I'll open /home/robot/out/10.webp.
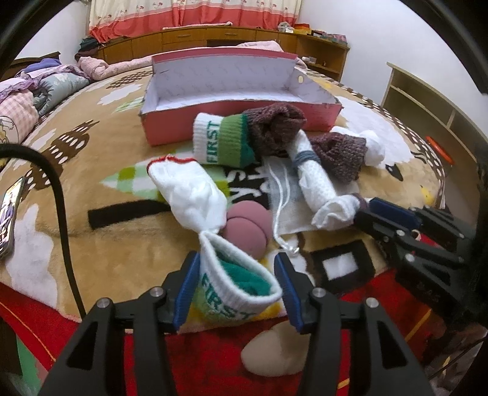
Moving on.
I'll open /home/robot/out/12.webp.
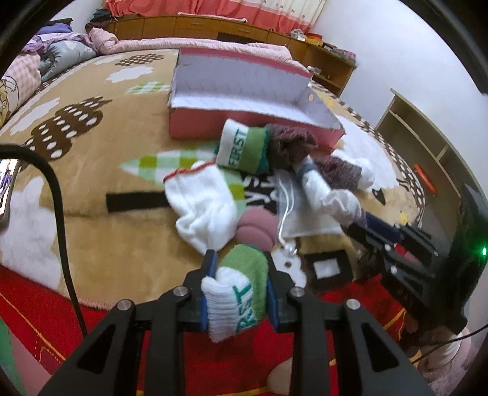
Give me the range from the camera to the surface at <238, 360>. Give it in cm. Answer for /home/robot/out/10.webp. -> 10.4 cm
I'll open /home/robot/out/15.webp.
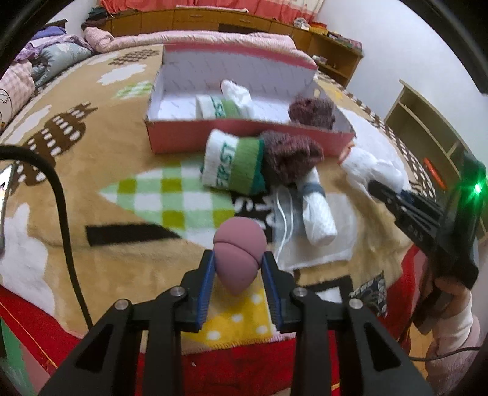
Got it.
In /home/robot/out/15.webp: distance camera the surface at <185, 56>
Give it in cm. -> 21.1 cm
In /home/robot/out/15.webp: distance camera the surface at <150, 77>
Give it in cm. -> 34.1 cm
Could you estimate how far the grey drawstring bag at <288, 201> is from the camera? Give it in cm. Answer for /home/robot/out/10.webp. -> 17.0 cm
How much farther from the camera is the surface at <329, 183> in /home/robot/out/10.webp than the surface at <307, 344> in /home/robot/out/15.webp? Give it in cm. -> 10.0 cm
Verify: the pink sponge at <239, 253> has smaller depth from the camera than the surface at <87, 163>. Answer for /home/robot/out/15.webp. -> yes
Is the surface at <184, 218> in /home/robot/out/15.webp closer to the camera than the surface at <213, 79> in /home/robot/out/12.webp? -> yes
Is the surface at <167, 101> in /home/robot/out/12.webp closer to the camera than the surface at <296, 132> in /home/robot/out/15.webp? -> no
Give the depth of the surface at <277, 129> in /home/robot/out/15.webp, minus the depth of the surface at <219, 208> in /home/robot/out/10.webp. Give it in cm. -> 6.0 cm
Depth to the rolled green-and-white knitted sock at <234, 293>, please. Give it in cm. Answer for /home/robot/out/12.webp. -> 7.7 cm
